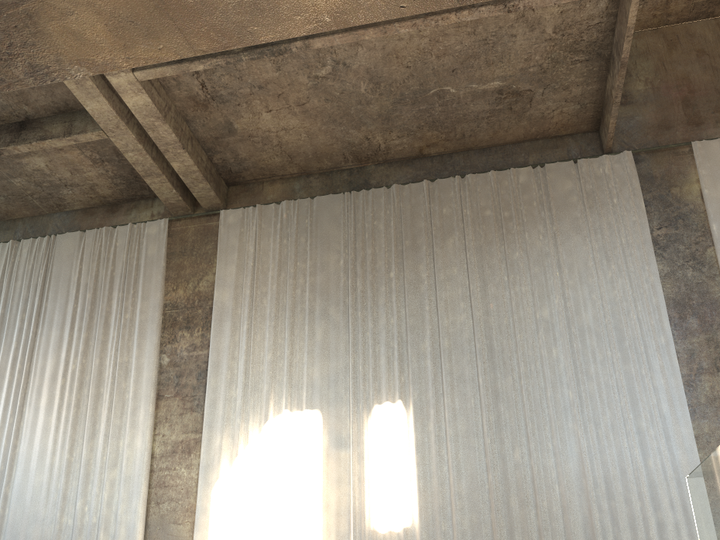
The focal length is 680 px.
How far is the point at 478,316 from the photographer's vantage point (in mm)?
11235

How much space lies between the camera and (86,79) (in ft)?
35.3

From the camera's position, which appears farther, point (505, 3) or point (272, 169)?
point (272, 169)

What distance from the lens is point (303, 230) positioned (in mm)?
12890

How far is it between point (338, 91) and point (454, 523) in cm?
725

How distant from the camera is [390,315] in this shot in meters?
11.7

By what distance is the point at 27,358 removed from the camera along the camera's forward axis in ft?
41.9

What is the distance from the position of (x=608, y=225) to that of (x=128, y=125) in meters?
8.21

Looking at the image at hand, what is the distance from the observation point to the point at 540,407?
10314mm

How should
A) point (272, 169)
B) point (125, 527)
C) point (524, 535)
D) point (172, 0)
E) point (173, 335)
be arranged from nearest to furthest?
1. point (172, 0)
2. point (524, 535)
3. point (125, 527)
4. point (173, 335)
5. point (272, 169)

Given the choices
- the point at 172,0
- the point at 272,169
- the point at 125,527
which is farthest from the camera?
the point at 272,169

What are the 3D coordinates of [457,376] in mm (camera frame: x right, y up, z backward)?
(1572, -1716, -10862)

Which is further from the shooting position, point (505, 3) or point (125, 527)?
point (125, 527)

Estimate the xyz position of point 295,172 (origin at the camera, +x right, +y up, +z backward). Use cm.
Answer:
(-126, 188, -1367)

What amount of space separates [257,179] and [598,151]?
21.2ft

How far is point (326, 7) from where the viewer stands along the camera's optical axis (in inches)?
143

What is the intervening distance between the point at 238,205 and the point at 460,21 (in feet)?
19.0

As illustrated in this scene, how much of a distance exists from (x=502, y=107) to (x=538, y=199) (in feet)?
5.59

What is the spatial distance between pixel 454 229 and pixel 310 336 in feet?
10.4

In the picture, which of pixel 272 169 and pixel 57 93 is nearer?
pixel 57 93

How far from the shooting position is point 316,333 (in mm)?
11800

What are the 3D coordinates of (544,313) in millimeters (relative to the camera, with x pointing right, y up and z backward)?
(3016, -714, -11066)

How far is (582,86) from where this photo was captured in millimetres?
11824
